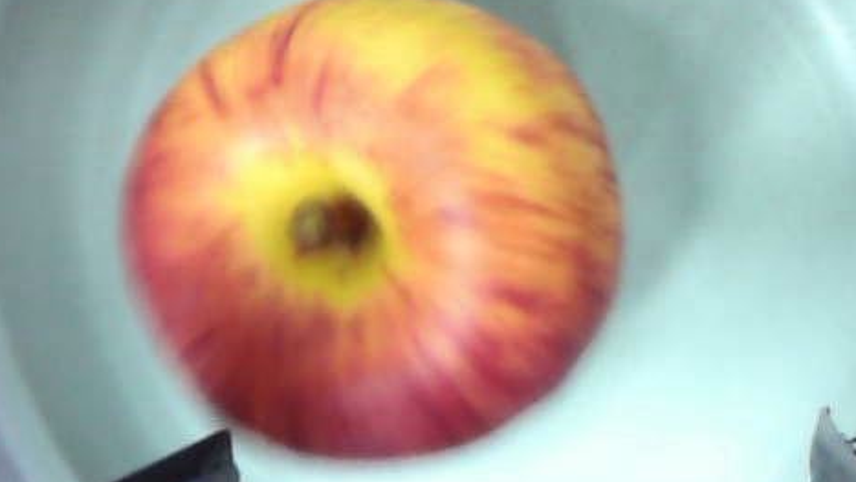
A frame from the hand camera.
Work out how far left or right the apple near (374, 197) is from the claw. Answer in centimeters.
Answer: For the apple near (374, 197): 1.9 centimeters left.
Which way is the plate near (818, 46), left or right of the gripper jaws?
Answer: Right, judging by the image.
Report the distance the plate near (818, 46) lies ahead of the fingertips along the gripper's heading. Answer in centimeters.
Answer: Still 4.0 centimeters.
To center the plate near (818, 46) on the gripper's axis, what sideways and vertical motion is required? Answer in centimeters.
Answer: Move the gripper 5.2 centimeters right and 6.0 centimeters up.
